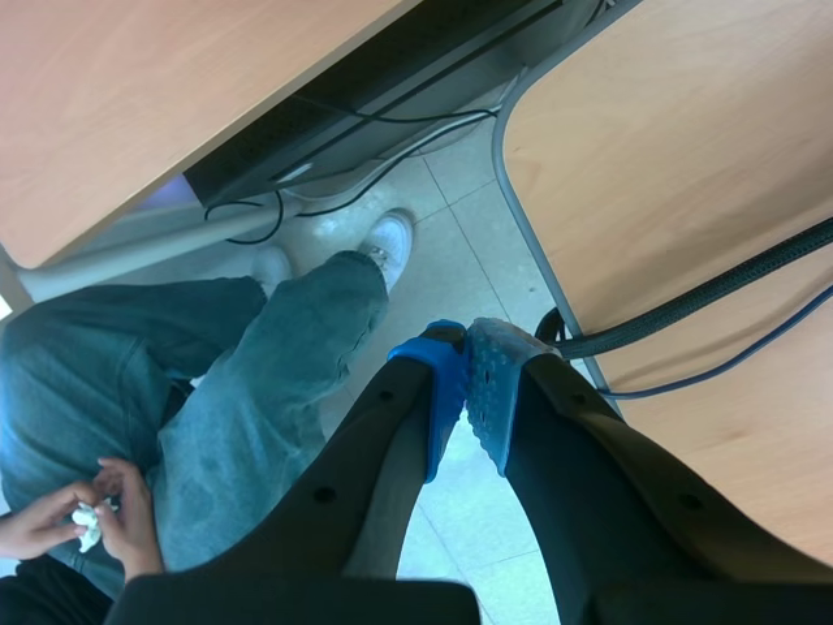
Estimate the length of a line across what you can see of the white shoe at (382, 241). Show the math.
Real span ≈ 10.2 cm
Endpoints: (368, 232), (407, 258)
Apparent span = sqrt((407 - 368)^2 + (258 - 232)^2) = 47 px
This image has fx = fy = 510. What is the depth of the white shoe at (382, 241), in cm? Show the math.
Distance from the camera = focal length * real span / apparent span = 510 * 10.2 / 47 = 110.7 cm
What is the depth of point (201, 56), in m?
0.378
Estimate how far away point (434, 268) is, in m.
1.156
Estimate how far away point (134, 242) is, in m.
0.635
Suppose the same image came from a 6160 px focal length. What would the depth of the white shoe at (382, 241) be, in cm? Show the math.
Distance from the camera = focal length * real span / apparent span = 6160 * 10.2 / 47 = 1336.9 cm
